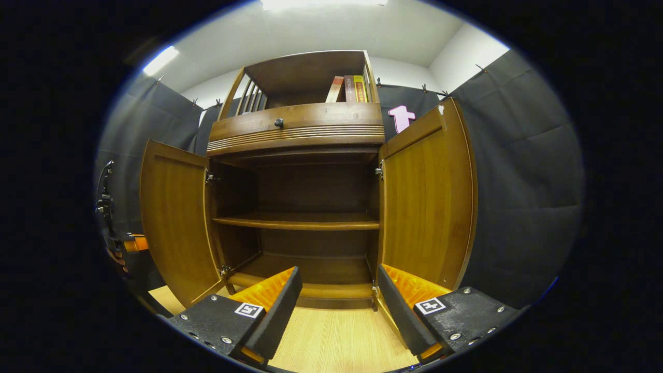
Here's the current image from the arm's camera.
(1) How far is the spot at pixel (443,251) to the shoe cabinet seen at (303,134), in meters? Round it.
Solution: About 0.44 meters
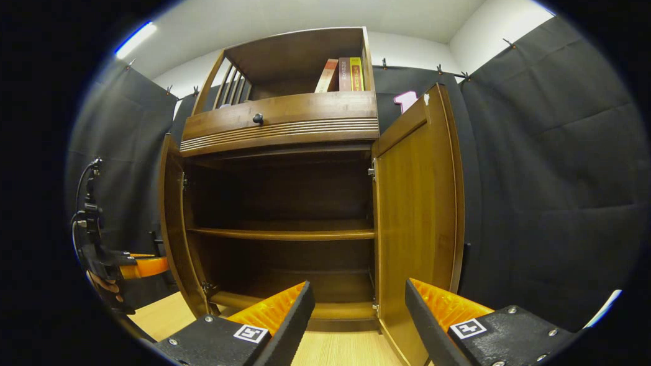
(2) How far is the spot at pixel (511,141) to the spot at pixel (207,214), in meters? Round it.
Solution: About 1.45 meters
